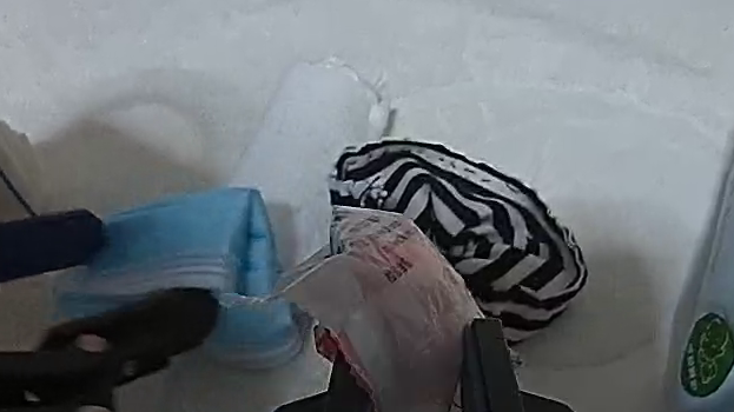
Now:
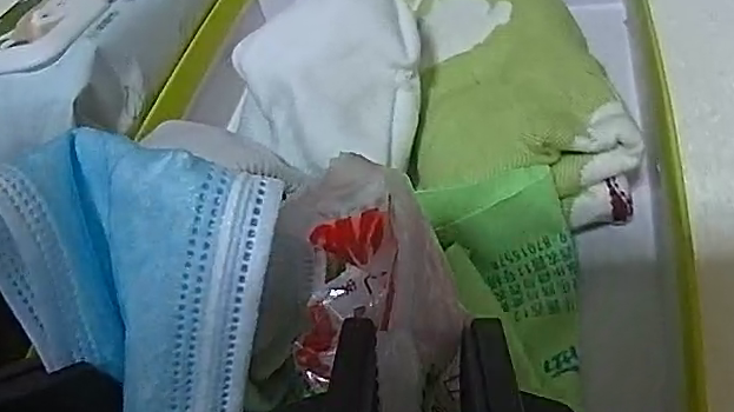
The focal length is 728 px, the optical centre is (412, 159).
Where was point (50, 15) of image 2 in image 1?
out of view
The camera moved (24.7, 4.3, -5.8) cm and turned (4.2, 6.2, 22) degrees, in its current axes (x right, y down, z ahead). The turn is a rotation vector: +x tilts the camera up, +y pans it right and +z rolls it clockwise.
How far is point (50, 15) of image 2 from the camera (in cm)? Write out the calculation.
Match in image 1: out of view, so can't triangulate
Estimated depth: about 21.8 cm
